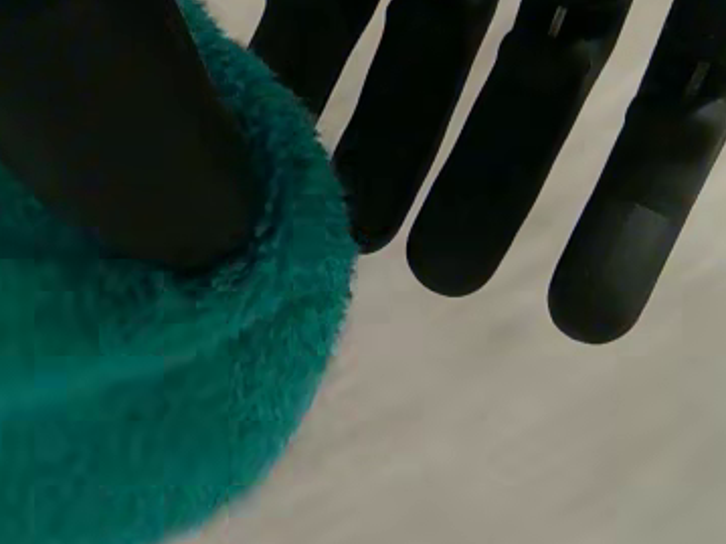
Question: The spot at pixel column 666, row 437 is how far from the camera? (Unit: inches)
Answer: 20.7

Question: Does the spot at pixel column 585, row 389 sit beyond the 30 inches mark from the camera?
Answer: No

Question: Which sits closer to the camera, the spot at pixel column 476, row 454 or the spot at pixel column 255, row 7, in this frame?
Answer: spot at pixel column 476, row 454

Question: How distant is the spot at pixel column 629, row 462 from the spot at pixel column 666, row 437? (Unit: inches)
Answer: 1.2

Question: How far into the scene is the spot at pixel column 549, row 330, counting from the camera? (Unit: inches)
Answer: 21.6

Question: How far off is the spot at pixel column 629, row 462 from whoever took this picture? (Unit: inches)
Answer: 20.7

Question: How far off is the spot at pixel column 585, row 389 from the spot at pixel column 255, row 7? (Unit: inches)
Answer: 14.8

